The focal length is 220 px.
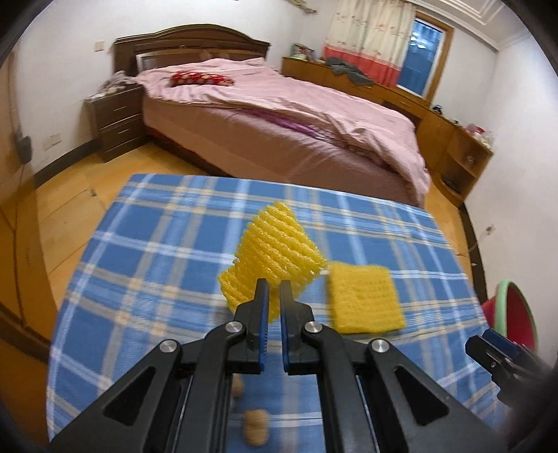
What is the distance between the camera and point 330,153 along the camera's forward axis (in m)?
0.760

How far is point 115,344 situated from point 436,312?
0.346m

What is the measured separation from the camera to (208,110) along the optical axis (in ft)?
3.073

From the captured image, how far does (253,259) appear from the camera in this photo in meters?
0.130

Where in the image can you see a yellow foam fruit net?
(276, 254)

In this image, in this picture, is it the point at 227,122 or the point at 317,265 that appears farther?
the point at 227,122

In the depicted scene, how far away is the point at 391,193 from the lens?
699 millimetres

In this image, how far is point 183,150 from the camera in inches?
48.23

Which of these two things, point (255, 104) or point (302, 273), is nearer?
point (302, 273)

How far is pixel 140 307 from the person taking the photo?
15.5 cm

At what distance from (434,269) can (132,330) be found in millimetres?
375

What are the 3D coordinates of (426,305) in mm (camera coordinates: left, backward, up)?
(-185, -205, -93)

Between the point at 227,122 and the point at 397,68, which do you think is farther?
the point at 397,68

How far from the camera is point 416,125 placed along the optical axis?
2.196 meters

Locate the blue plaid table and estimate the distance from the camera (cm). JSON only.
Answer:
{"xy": [157, 244], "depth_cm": 20.6}

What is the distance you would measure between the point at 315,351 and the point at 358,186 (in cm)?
77.1

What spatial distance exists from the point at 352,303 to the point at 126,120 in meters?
1.749

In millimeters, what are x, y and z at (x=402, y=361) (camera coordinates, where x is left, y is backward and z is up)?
(-41, -51, -43)

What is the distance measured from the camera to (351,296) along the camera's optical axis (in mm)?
189
